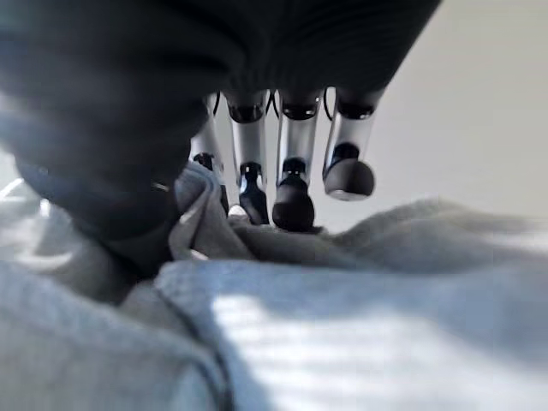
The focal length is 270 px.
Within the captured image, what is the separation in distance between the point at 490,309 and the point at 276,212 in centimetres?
9.1

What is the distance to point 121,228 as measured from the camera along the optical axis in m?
0.080

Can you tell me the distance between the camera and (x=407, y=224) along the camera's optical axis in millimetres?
80

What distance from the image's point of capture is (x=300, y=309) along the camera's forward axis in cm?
5.9

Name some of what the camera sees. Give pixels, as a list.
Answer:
- cloth (342, 291)

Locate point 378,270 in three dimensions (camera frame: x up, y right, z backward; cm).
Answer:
(-1.4, 3.3, -7.6)

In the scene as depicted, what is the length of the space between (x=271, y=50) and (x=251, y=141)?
0.269 ft

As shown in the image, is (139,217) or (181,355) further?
(139,217)

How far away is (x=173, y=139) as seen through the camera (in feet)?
0.216

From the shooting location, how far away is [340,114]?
12.0cm

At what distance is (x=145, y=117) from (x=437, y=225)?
7.8 cm

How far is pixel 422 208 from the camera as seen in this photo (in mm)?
83

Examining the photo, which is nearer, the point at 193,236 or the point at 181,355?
the point at 181,355

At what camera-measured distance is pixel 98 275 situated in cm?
7.6

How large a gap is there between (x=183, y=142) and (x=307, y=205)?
79mm

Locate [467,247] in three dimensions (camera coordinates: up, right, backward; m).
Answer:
(-0.007, 0.050, -0.066)

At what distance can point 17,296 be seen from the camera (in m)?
0.060

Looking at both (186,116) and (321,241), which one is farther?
(321,241)
